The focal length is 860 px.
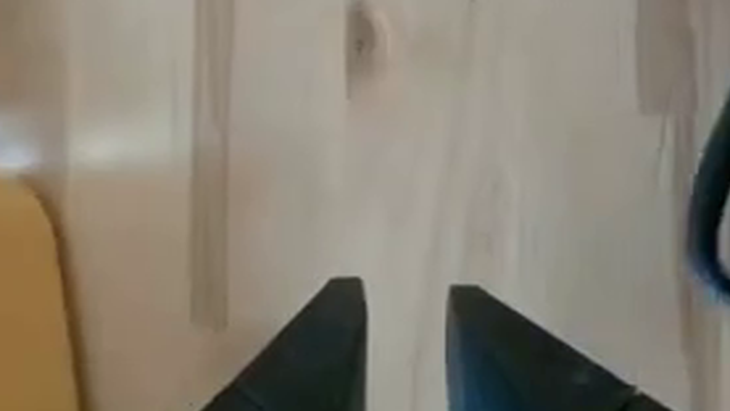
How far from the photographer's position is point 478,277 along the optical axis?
7.20 inches

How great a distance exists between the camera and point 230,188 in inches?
8.34

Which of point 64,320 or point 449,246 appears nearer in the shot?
point 449,246

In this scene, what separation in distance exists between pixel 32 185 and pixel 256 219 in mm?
78

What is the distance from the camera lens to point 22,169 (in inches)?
9.64

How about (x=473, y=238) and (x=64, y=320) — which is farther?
(x=64, y=320)

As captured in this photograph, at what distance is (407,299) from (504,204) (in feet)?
0.100

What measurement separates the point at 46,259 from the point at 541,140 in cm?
13.4

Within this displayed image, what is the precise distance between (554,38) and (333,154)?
56mm

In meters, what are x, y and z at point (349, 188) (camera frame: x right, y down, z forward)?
(-0.004, -0.004, 0.197)

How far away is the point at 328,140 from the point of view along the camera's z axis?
0.656 feet

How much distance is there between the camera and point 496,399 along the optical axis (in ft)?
0.270

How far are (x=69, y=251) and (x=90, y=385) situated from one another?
3.7 centimetres

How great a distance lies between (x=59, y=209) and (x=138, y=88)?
0.141 ft

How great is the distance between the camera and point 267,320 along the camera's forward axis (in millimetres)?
206

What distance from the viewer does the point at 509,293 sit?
0.180 meters

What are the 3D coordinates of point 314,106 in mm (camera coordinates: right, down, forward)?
(-12, -23, 202)

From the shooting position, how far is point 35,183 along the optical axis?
9.53 inches

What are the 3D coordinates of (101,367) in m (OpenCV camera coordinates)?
(-0.071, 0.044, 0.229)

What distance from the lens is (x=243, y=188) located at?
0.688ft
